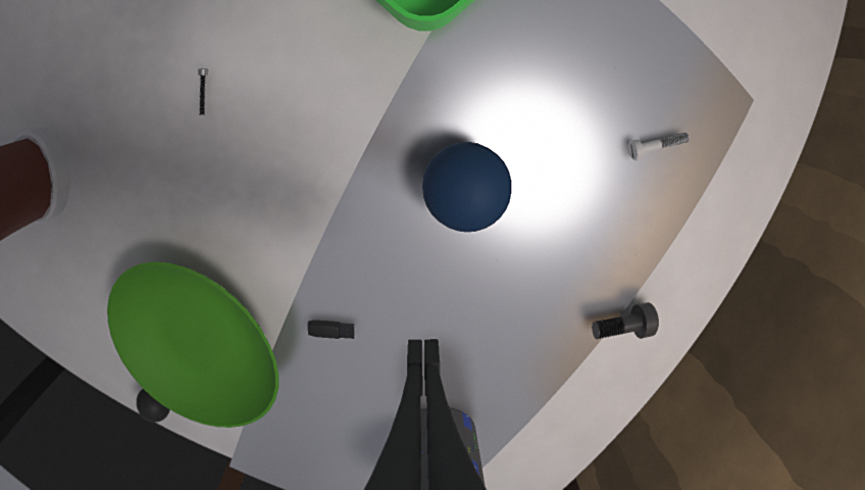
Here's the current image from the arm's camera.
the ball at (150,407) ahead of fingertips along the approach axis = 0.112 metres.
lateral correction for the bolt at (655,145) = Right.
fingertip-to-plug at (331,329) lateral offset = Left 0.074 metres.
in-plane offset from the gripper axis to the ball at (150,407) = Left 0.279 metres, then down 0.168 metres.
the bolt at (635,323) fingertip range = 0.232 metres.
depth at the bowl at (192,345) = 0.317 metres.
